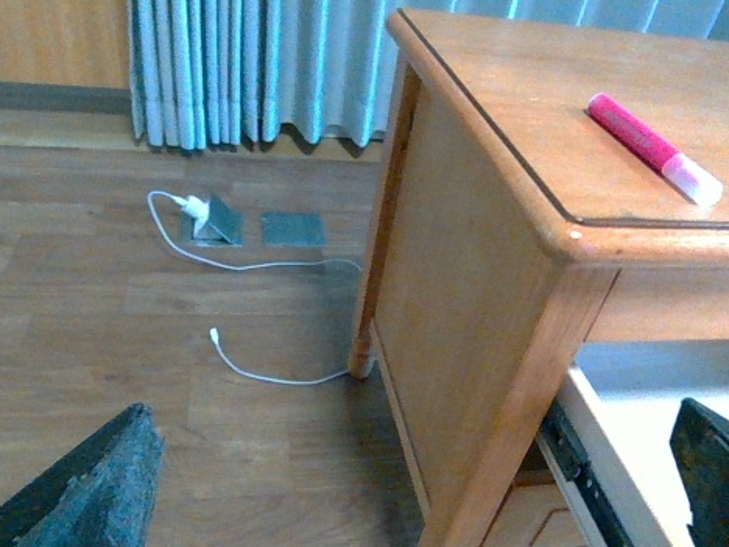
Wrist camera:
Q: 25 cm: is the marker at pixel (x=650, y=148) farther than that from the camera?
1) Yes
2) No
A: 1
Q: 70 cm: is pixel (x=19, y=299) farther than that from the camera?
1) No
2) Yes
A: 2
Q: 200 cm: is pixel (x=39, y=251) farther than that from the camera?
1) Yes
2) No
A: 2
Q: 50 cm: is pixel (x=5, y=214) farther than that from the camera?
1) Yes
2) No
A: 1
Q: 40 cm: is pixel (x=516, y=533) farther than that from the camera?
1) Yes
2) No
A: 1
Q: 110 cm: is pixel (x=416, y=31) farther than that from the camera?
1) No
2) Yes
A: 1
